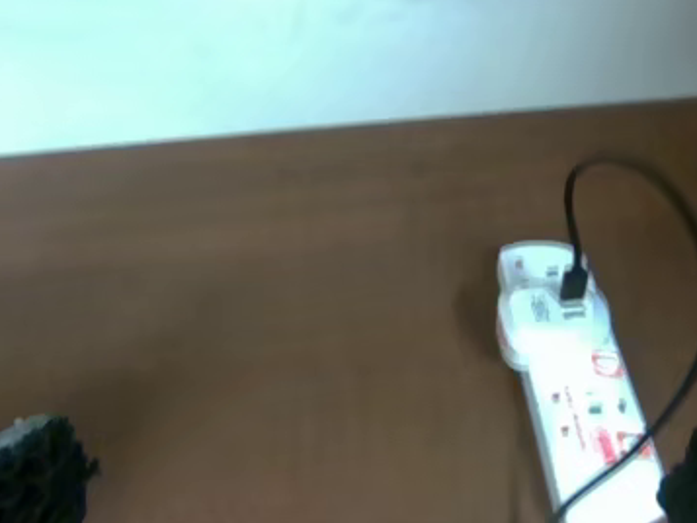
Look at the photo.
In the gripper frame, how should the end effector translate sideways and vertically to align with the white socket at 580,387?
right: 12.5 centimeters, down: 19.6 centimeters

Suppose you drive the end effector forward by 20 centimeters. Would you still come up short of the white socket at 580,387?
yep

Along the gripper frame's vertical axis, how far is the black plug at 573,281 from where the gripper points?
down: 13.0 centimeters

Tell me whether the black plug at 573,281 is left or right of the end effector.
right

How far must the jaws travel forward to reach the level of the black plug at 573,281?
27.5 centimeters

